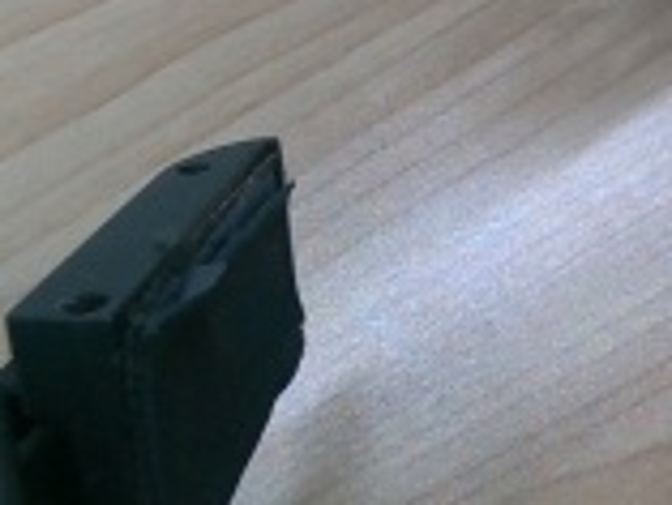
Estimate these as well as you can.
Input: I'm wondering how far point 186,254 is from point 288,314. Use inches.
Output: 1.0
Input: Depth estimate for point 310,66, please. Use inches.
Output: 6.3
Input: Can you measure point 652,224 to point 387,36? Use inches.
Output: 2.2
Input: Q: distance between point 310,66 and point 92,151? Use inches.
Output: 1.4
Input: How far is point 186,254 from me, looking through this camera? Use inches.
Output: 3.4
Input: Distance of point 92,151 from the lens? Use inches.
Output: 6.1
Input: How far from the camera would you say point 472,237 is? Use inches.
Output: 5.7
